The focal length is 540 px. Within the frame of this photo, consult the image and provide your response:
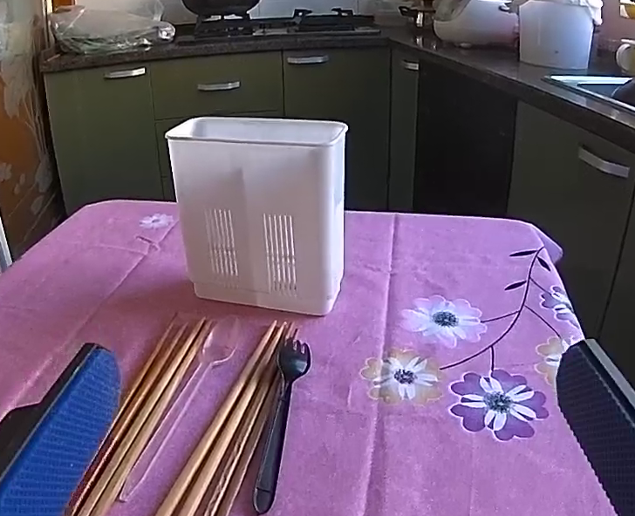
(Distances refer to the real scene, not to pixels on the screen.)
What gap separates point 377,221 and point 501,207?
694 mm

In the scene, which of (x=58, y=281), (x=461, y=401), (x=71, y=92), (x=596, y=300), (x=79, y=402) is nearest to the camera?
(x=79, y=402)

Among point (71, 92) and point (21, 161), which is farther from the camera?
point (71, 92)

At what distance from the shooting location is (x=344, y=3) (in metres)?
2.23

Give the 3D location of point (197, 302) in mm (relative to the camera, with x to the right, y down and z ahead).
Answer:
(-112, 43, 494)

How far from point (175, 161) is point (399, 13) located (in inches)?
82.02

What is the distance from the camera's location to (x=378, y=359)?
417 mm

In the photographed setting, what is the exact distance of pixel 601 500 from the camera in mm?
278

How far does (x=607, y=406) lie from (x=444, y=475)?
9.99 inches

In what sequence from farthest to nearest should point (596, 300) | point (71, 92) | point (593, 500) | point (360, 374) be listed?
point (71, 92), point (596, 300), point (360, 374), point (593, 500)

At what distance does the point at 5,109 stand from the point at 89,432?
1.65 m

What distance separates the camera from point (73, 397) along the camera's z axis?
0.313 ft

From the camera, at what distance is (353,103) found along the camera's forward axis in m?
1.92

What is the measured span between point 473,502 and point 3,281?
50.6 centimetres

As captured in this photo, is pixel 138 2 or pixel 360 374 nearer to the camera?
pixel 360 374

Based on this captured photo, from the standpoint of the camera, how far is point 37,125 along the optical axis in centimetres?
169.0

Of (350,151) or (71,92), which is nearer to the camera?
(71,92)

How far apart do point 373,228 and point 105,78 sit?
1477 mm

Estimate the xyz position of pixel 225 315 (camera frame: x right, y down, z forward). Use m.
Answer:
(-0.082, 0.052, 0.477)

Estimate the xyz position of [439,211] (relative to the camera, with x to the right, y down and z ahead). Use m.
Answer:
(0.376, -0.142, 1.634)

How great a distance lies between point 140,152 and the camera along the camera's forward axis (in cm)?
187.4

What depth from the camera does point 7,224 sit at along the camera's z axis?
141.3 centimetres

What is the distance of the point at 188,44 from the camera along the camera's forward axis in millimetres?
1744
